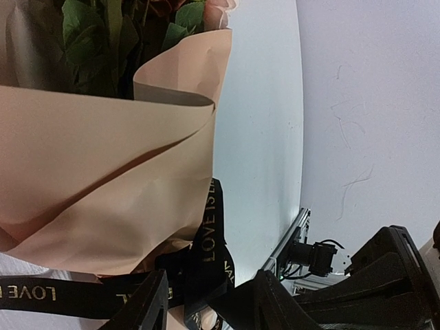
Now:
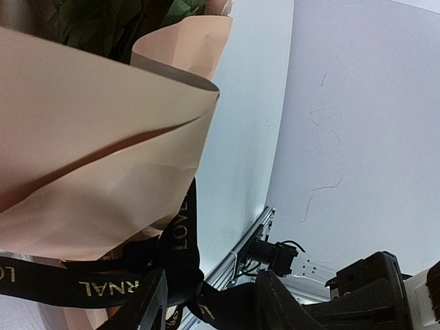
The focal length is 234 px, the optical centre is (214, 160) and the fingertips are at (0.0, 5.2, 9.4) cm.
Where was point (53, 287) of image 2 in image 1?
[91, 301]
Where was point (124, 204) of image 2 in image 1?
[141, 219]
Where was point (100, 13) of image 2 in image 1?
[103, 49]
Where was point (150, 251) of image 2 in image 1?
[180, 261]
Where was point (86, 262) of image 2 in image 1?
[122, 276]
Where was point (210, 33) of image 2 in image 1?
[212, 48]
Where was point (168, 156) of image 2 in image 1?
[177, 170]
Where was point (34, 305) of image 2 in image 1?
[75, 322]
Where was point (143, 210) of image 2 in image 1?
[161, 223]
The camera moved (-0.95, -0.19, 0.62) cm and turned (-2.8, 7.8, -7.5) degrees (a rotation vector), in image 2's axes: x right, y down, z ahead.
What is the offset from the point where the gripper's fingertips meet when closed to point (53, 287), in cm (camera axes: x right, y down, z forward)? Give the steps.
Same point in image 1: (91, 301)
Lens distortion: too large to triangulate
Depth by eye ~ 9.5 cm
Right of the camera ~ -8.9 cm
Down from the camera ~ 7.0 cm
Offset = (right, down, depth) - fingertips = (-8.9, 7.0, 9.5) - (0.0, 5.2, 9.4) = (-8.9, 1.8, 0.1) cm
Between the fingers? no
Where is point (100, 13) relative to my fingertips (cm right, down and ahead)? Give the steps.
Same point in image 1: (103, 49)
Lens distortion: too large to triangulate
Depth by eye ~ 8.0 cm
Right of the camera ~ -4.9 cm
Down from the camera ~ -6.4 cm
Offset = (right, down, depth) - fingertips = (-4.9, -6.4, 8.0) - (0.0, 5.2, 9.4) = (-4.9, -11.6, -1.4) cm
Between the fingers? no
